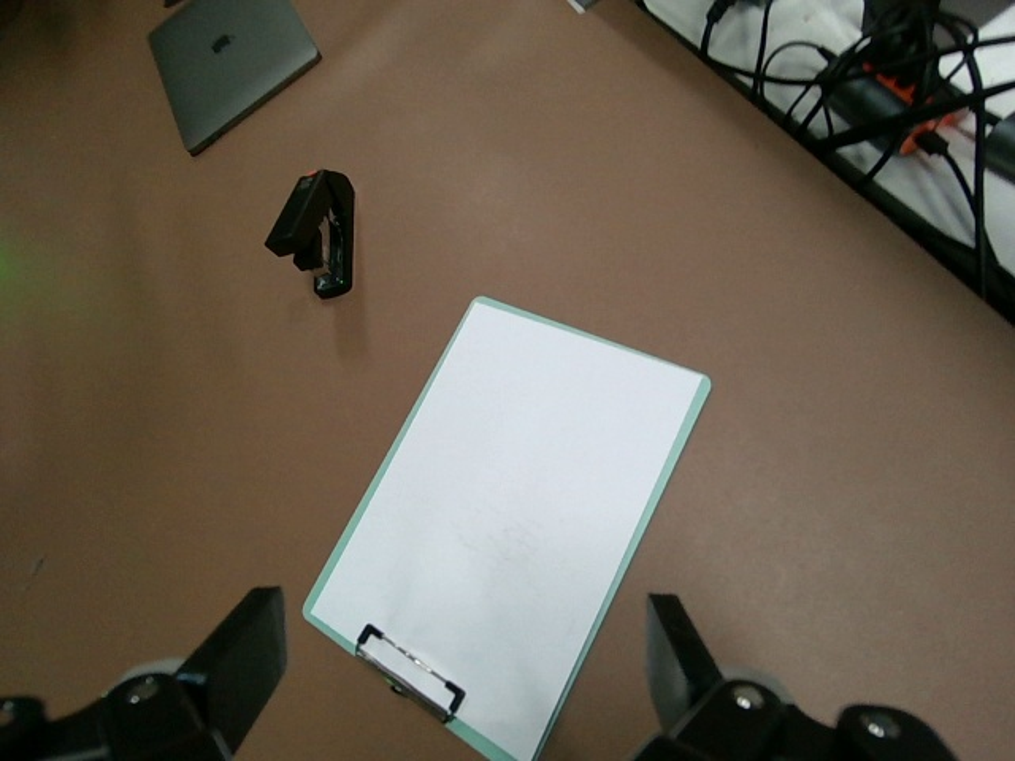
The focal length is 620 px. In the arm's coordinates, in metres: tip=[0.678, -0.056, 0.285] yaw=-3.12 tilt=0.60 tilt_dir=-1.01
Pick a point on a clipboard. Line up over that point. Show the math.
Clipboard: pixel (508, 516)
Spot straight below the gripper: (635, 622)
Gap right in the picture ≈ -0.089 m
Gap up in the picture ≈ 0.079 m
Picture right, in the arm's axes = (cos(yaw), sin(yaw)) = (cos(-3.12), sin(-3.12)) = (-1.000, -0.022)
Picture up, in the arm's axes = (-sin(yaw), cos(yaw)) = (0.022, -1.000)
Move = gap right · picture right + gap up · picture up = -0.089 · (-1.000, -0.022) + 0.079 · (0.022, -1.000) = (0.091, -0.077) m
New position = tip + move = (0.678, -0.056) + (0.091, -0.077) = (0.769, -0.133) m
Distance to move = √(0.091² + (-0.077)²) = 0.119 m
Lined up already (within 0.02 m)? 0.119 ≥ 0.02, so no
